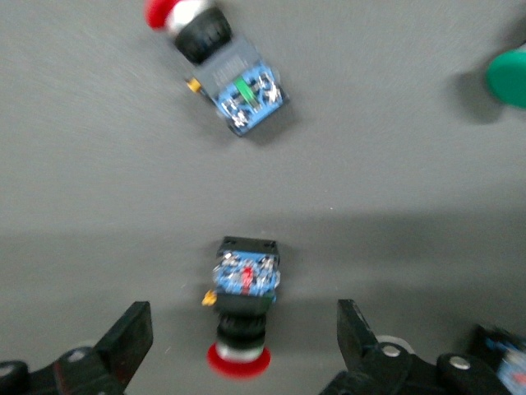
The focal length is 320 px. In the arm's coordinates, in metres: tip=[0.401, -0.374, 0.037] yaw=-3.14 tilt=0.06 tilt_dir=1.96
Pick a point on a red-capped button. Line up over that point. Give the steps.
Red-capped button: pixel (240, 317)
Going straight down, the gripper lands at: (246, 306)
Gap right in the image: about -0.004 m
Gap up in the image: about -0.007 m
Image right, in the arm's axes = (cos(yaw), sin(yaw)) = (cos(-3.14), sin(-3.14)) = (-1.000, -0.002)
Image up, in the arm's axes = (-sin(yaw), cos(yaw)) = (0.002, -1.000)
Move = gap right * image right + gap up * image up = -0.004 * (-1.000, -0.002) + (-0.007) * (0.002, -1.000) = (0.004, 0.007) m
New position = tip + move = (0.401, -0.374) + (0.004, 0.007) = (0.405, -0.367) m
Distance to move = sqrt(0.004^2 + 0.007^2) = 0.008 m
Already lined up (within 0.02 m)? 0.008 < 0.02, so yes
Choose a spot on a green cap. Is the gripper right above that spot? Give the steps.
Green cap: pixel (509, 74)
Going straight down, the gripper lands at: (246, 306)
Gap right in the image: about 0.144 m
Gap up in the image: about 0.126 m
Image right, in the arm's axes = (cos(yaw), sin(yaw)) = (cos(-3.14), sin(-3.14)) = (-1.000, -0.002)
Image up, in the arm's axes = (-sin(yaw), cos(yaw)) = (0.002, -1.000)
Move = gap right * image right + gap up * image up = 0.144 * (-1.000, -0.002) + 0.126 * (0.002, -1.000) = (-0.144, -0.126) m
New position = tip + move = (0.401, -0.374) + (-0.144, -0.126) = (0.257, -0.500) m
Distance to move = sqrt((-0.144)^2 + (-0.126)^2) = 0.191 m
Lined up (within 0.02 m)? 0.191 >= 0.02, so no
